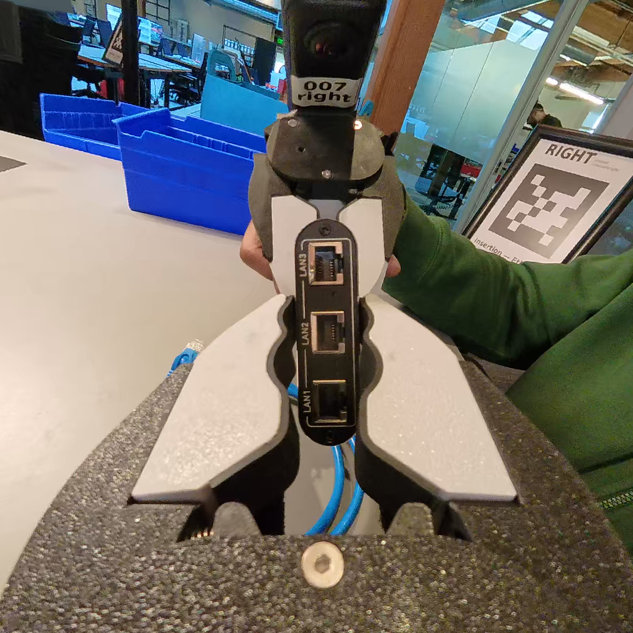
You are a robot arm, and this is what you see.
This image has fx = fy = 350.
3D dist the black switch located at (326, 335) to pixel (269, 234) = 105 mm.
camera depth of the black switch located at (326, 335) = 116 mm.
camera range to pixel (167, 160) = 430 mm.
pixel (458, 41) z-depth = 4011 mm.
